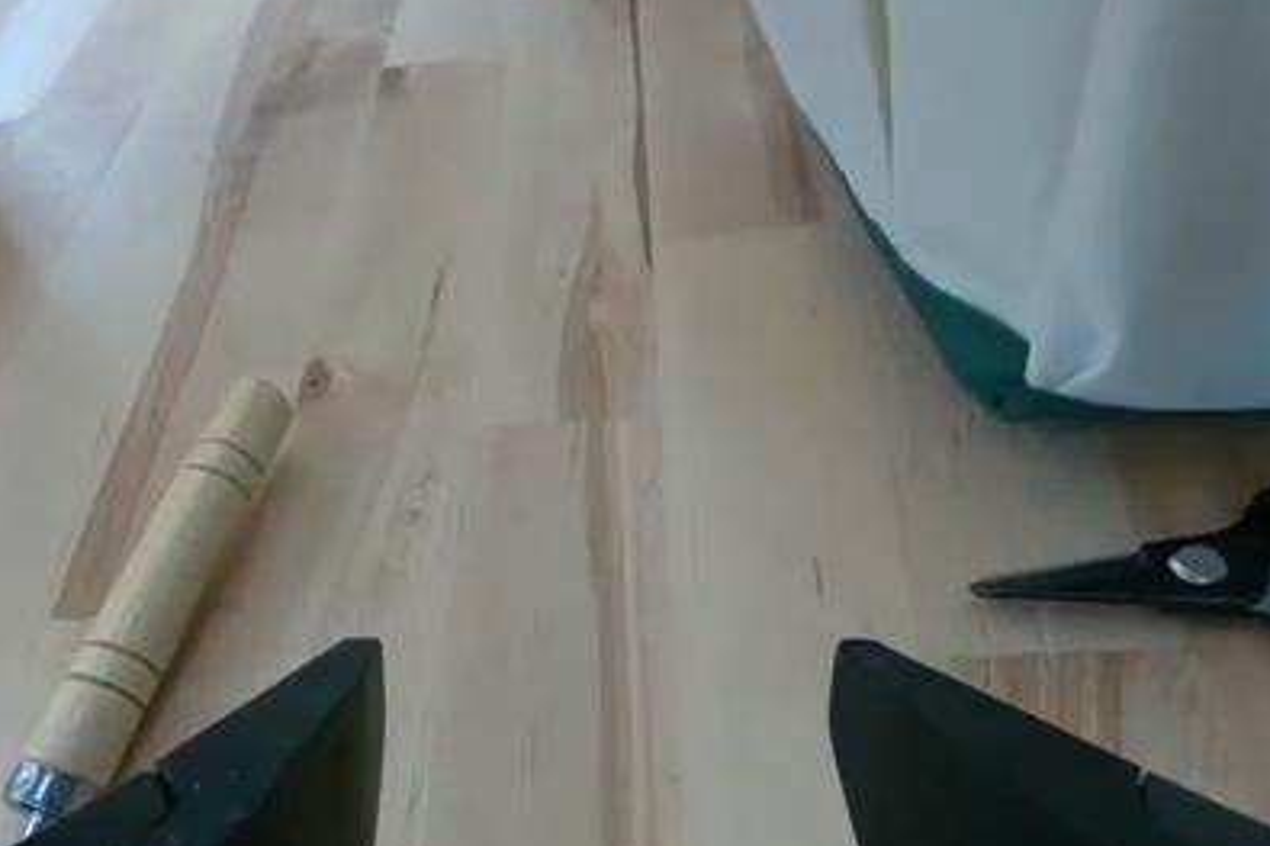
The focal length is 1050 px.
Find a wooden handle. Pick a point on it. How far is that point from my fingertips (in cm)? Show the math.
Where the fingertips would meet: pixel (613, 683), depth ≈ 11.0 cm
Wooden handle: pixel (81, 735), depth ≈ 18.7 cm
Forward = object depth - fingertip depth = 18.7 - 11.0 = 7.7 cm
Right of the fingertips ≈ -8.8 cm
Down from the fingertips ≈ 2.3 cm
Total distance = √(forward² + right² + down²) = √(7.7² + (-8.8)² + 2.3²) = 11.9 cm
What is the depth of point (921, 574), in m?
0.196
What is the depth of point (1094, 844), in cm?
6.5
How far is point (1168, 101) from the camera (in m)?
0.133
